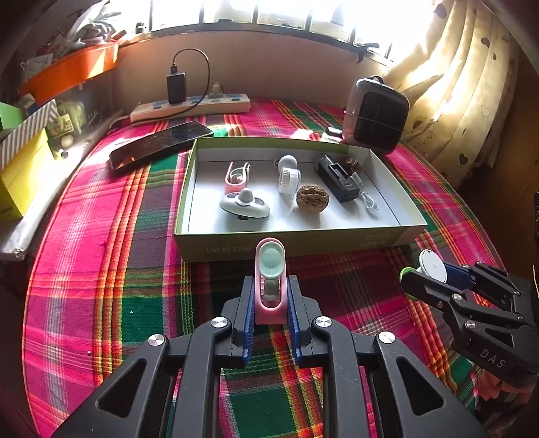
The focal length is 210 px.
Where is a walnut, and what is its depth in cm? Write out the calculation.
Pixel: (312, 197)
Endpoints: (296, 197), (328, 200)
Apparent size = sqrt((328 - 296)^2 + (200 - 197)^2) = 32 px
True size: about 3.1 cm
Distance = focal length * true size / apparent size = 210 * 3.1 / 32 = 20.3 cm
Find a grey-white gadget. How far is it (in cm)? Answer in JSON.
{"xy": [244, 205], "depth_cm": 17.1}
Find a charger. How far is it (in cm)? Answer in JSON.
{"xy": [177, 87], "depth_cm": 31.5}
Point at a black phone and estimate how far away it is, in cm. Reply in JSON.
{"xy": [160, 144], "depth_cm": 25.0}
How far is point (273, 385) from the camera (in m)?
0.109
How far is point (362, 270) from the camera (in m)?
0.174
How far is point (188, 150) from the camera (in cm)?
26.3
